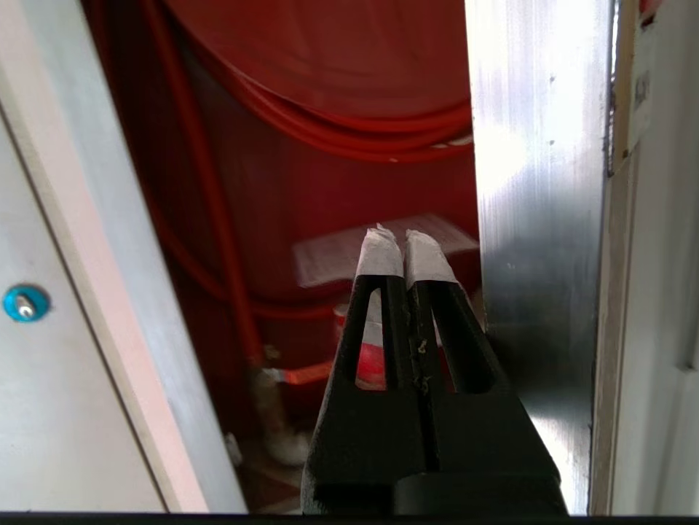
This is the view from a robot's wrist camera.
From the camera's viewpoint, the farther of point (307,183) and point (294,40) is point (307,183).
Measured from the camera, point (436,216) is 630 millimetres away.
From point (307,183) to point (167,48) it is 214 millimetres.
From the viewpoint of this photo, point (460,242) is 517 millimetres away.
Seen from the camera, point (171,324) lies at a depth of 427 millimetres.
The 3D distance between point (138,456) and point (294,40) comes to 626 millimetres.
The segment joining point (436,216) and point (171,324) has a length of 361 millimetres.
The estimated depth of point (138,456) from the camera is 705 millimetres.
